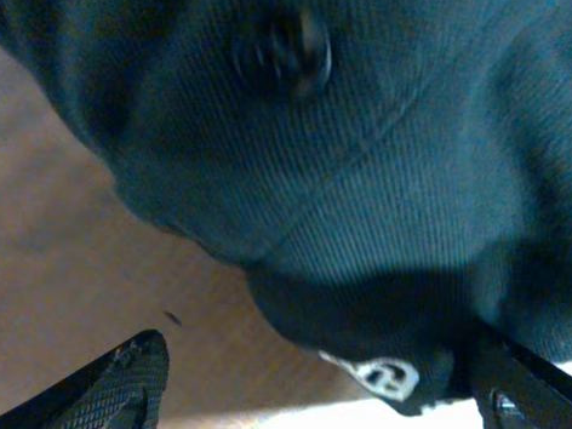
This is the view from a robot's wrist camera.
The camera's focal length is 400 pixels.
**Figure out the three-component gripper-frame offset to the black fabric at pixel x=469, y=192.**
2.7 centimeters to the right, 4.5 centimeters up, 0.6 centimeters back

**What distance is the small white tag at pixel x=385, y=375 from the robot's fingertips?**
approx. 1.9 centimeters

